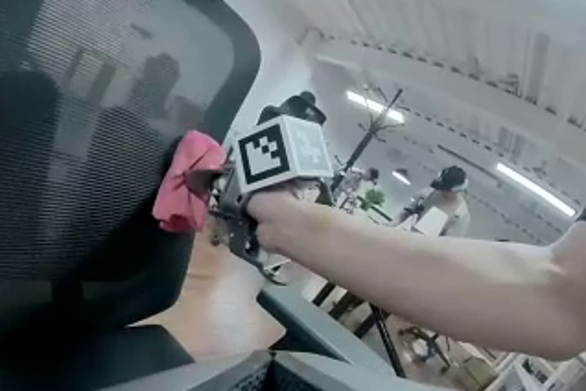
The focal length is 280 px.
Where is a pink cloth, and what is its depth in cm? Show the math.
Location: (187, 179)
Opposite edges: (172, 230), (206, 135)
Span in pixels = sqrt((206 - 172)^2 + (230 - 135)^2) = 101 px
True span: about 14.4 cm
Distance from the camera = focal length * true span / span in pixels = 280 * 14.4 / 101 = 39.9 cm
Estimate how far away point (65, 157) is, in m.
0.260
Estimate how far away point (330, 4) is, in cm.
305.3
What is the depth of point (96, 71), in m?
0.261
